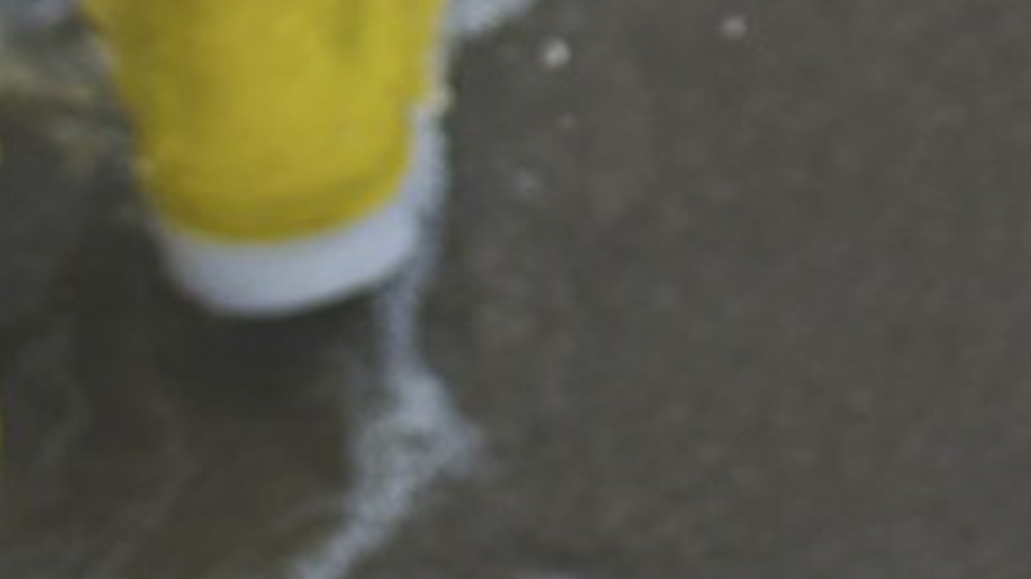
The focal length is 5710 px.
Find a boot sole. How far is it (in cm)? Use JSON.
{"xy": [311, 254], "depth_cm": 171.3}
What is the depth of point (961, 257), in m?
1.715
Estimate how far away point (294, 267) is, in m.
1.713
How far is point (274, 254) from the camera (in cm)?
171.1
